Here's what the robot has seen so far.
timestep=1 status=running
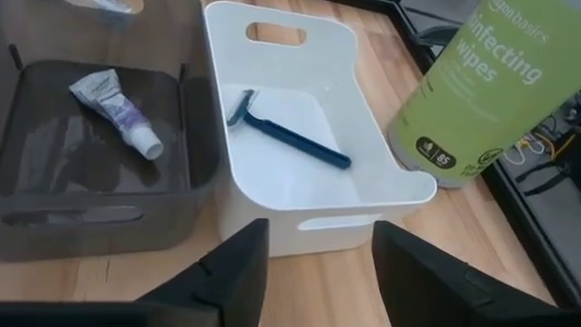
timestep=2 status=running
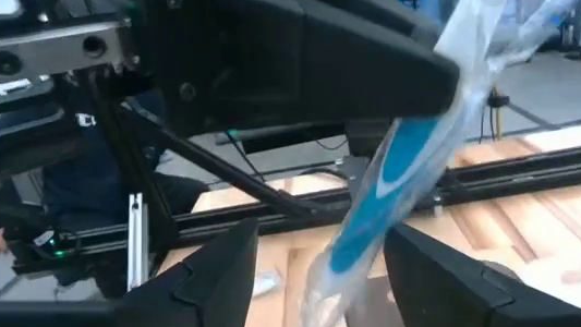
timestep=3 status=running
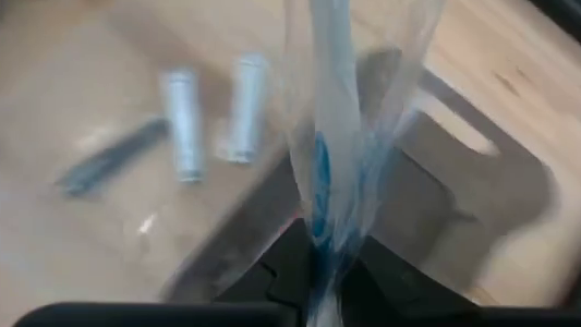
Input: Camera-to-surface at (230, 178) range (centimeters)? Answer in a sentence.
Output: In this image, the depth of the surface at (230, 178) is roughly 25.4 cm.
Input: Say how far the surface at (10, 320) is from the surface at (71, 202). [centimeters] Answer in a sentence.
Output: The straight-line distance between the surface at (10, 320) and the surface at (71, 202) is 8.0 cm.
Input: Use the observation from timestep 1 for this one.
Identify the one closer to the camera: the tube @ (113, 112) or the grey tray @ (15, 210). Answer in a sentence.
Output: Between the grey tray @ (15, 210) and the tube @ (113, 112), the nearer to the camera turns out to be the grey tray.
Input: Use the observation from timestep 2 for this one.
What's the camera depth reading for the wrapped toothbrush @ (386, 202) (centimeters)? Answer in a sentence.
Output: The wrapped toothbrush @ (386, 202) lies at roughly 9.5 cm from the camera.
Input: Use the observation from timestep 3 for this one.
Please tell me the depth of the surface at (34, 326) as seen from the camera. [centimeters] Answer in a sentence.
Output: The distance from the camera to the surface at (34, 326) is 3.3 cm.
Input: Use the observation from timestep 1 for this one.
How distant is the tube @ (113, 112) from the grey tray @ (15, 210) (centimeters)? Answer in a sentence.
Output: The actual distance between the grey tray @ (15, 210) and the tube @ (113, 112) is close to 11.9 cm.
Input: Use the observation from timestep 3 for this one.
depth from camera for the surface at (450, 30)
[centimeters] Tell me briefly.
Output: The surface at (450, 30) sits 30.3 cm from the camera.
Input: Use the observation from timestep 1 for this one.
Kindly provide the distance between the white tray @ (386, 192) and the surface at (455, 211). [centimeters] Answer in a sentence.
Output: Taking depth into account, the white tray @ (386, 192) and the surface at (455, 211) are 12.1 cm apart.
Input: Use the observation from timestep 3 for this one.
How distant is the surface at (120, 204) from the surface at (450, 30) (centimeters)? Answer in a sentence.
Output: The surface at (450, 30) and the surface at (120, 204) sit about 29.8 cm from each other.
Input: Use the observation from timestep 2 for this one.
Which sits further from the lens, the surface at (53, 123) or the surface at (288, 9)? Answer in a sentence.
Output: Of the pair the surface at (288, 9) and the surface at (53, 123), the one farther out is the surface at (53, 123).
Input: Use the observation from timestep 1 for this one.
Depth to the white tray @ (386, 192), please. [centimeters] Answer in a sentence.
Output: The distance between the lens and the white tray @ (386, 192) is 26.8 cm.
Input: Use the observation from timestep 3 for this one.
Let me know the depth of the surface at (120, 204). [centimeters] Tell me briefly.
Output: The depth at the surface at (120, 204) is 24.2 cm.
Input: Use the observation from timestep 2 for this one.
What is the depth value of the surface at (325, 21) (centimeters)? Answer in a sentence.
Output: Seen from the camera, the surface at (325, 21) lies at a depth of 7.9 cm.
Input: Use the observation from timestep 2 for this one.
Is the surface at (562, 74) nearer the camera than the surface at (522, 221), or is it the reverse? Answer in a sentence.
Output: Depth-wise, of the surface at (562, 74) and the surface at (522, 221), the nearer is the surface at (522, 221).
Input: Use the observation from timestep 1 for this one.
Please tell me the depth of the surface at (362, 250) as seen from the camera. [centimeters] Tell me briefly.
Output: The surface at (362, 250) is at a depth of 27.9 cm.
